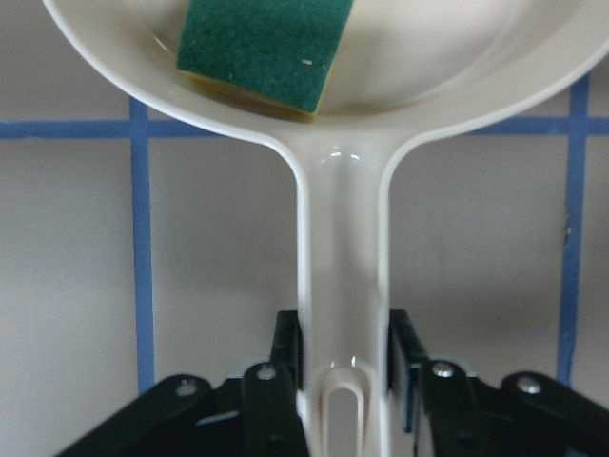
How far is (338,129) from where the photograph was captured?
0.152 meters

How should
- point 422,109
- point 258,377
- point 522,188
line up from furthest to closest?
point 522,188
point 422,109
point 258,377

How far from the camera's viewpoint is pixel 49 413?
0.836 feet

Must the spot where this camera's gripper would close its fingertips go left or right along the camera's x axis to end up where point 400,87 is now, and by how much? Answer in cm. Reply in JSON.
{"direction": "right", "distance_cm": 2.7}

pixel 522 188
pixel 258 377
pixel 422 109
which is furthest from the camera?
pixel 522 188

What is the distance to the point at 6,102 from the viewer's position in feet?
0.799

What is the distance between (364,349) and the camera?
14.9 cm

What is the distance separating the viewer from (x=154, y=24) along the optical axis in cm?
18.9

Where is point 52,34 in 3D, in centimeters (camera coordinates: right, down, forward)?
(-14.1, -10.5, 24.0)

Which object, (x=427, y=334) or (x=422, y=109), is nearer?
(x=422, y=109)

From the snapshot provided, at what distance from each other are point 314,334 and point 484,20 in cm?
15.0

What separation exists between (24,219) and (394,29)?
0.220m

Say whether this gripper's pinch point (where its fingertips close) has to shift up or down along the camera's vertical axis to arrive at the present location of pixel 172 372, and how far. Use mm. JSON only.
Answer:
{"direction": "down", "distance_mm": 44}

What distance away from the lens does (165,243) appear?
0.248 metres

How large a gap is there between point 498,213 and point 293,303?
12.3 cm

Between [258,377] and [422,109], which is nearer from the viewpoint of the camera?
[258,377]

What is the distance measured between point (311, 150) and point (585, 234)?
0.591ft

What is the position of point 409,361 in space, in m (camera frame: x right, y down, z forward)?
(0.027, 0.036, 0.121)

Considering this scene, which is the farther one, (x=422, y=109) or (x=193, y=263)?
(x=193, y=263)

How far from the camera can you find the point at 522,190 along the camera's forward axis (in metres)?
0.242

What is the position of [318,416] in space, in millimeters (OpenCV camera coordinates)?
(2, 64, 150)

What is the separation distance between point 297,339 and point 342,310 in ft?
0.061

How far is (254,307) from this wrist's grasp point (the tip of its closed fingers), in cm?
10.0

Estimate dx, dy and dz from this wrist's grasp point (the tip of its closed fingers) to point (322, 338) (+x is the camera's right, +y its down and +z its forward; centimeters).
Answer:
(-0.8, -0.1, -1.0)

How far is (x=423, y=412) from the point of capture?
3.82 inches

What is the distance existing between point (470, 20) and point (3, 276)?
275 millimetres

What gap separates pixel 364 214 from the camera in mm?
150
